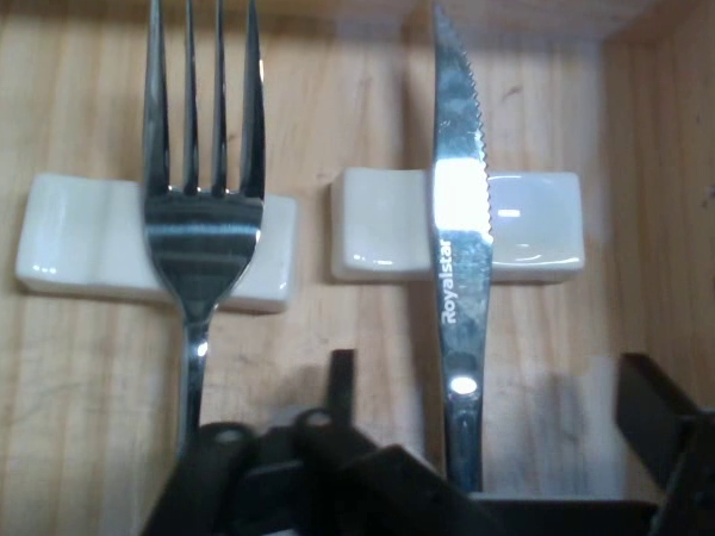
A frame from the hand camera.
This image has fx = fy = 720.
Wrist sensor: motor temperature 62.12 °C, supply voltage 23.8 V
**Camera distance of the spot at pixel (x=305, y=385)? Tell me briefly.**
Maybe 20.6cm.

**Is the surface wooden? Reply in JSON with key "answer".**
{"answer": "yes"}

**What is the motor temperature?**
62.12 °C

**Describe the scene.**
A shiny metal fork and a serrated knife marked "Royalstar" each rest across a white glossy block on a light wooden surface. Raised wooden edges are visible at the top and right. Black gripper parts show at the bottom of the view.

**What's the distance to the fork at (x=203, y=214) from the camera position? Answer in a sentence.**
That's 19.1cm.

**Is the steel knife at (x=461, y=251) nearer than 9cm to the camera or not?**
No.

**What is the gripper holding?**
The gripper does not appear to be holding anything.

**How far away does the spot at pixel (x=165, y=361) sit from the point where this was shot? Tell me briefly.**
About 20.3cm.

